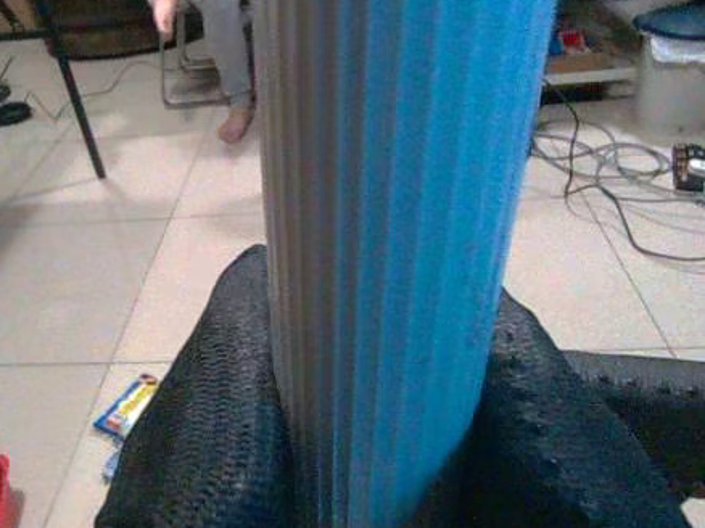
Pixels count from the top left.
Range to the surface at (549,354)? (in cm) 7.1 centimeters.
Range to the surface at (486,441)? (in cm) 6.6 centimeters.
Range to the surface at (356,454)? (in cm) 6.4 centimeters.
